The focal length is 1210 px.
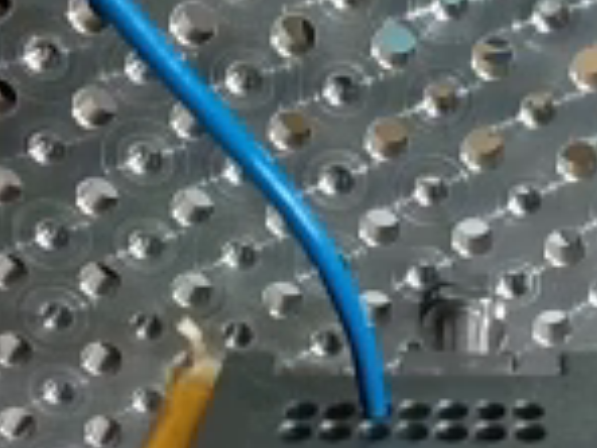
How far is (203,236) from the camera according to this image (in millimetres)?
268

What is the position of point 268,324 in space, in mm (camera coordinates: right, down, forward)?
(-7, 23, 275)

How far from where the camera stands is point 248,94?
0.829 feet

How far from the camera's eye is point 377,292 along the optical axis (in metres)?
0.27

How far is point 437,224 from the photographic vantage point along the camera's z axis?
10.19 inches

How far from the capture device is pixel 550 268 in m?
0.26

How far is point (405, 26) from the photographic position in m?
0.24

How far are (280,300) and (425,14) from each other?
0.239 ft

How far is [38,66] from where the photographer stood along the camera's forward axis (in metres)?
0.26

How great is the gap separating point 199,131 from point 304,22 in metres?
0.03

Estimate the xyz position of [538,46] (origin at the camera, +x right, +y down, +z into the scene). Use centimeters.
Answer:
(4.8, -3.6, 23.9)

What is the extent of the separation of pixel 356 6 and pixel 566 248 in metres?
0.07

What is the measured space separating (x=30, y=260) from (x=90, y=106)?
40 millimetres

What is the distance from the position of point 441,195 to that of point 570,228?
2.9 cm

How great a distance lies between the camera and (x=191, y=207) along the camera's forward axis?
0.27 metres

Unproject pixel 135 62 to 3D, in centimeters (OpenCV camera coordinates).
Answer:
(-3.3, -3.3, 25.4)

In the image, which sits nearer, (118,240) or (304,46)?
(304,46)

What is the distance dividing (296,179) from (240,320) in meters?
0.04

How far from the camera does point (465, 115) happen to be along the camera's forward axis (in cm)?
24.8
